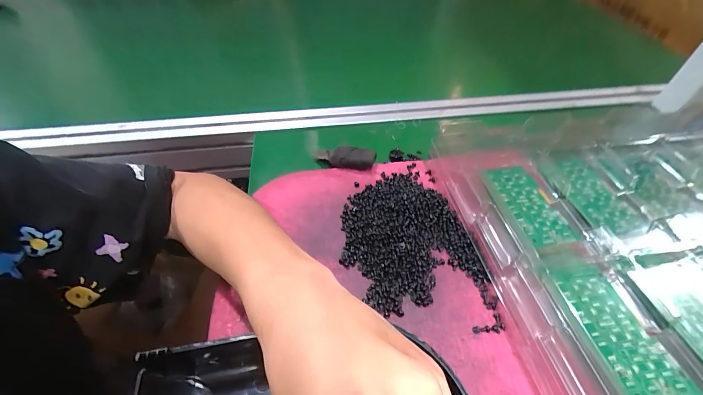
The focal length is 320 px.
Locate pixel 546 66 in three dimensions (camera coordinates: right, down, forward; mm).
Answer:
(691, -465, 1135)

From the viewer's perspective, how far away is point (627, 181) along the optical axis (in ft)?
1.045

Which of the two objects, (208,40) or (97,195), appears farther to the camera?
(208,40)

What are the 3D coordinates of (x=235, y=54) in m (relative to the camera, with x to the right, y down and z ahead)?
(-0.375, -0.462, 1.033)

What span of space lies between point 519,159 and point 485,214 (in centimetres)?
10.2

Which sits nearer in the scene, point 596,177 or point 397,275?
point 397,275

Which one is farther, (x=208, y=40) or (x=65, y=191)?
(x=208, y=40)

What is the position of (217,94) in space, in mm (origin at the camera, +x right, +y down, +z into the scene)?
(-515, -396, 1235)

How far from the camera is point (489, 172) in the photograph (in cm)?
32.0

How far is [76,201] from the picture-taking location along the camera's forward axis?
23.2 cm

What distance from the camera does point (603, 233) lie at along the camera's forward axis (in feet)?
0.890

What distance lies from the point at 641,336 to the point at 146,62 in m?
1.579

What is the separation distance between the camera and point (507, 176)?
1.041 ft

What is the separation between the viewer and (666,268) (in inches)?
9.75

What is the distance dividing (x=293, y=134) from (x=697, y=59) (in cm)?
50.6

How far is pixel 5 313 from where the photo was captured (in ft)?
0.709

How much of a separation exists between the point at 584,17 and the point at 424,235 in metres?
1.089

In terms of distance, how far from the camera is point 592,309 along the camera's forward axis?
0.765 ft

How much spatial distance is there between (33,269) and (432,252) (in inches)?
12.10

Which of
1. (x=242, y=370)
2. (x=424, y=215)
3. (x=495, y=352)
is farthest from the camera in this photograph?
(x=424, y=215)

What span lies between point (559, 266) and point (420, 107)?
27.9 cm

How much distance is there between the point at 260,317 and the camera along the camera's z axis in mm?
163

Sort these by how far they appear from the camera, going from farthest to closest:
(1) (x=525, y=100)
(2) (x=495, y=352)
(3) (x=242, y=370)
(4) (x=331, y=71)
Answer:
(4) (x=331, y=71)
(1) (x=525, y=100)
(2) (x=495, y=352)
(3) (x=242, y=370)
